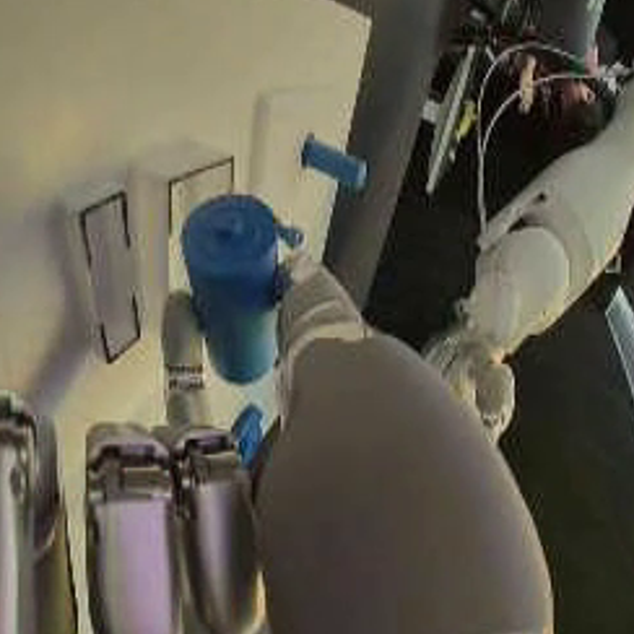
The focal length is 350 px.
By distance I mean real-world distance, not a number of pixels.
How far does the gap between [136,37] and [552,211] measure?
40.5 cm

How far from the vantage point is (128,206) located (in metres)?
0.110

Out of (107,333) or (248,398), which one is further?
(248,398)

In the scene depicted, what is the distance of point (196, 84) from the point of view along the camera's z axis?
13.4 cm

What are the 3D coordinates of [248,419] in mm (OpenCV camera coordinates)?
(-65, 79, 326)

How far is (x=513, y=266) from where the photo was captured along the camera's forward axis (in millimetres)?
331

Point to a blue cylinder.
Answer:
[235,281]

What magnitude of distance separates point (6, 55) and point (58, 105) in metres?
0.022

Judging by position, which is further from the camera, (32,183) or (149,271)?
(149,271)

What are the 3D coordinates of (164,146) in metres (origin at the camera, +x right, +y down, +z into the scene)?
(-0.060, -0.058, 0.131)

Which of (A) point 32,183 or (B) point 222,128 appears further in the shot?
(B) point 222,128

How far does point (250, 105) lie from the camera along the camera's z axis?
0.567 feet

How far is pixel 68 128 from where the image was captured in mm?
89

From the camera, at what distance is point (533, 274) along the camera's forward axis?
0.322 meters

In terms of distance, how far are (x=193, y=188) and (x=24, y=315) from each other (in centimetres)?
7.4

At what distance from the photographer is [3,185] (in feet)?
0.245

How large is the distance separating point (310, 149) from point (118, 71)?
14.6 centimetres

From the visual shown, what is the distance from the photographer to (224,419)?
11.54 inches
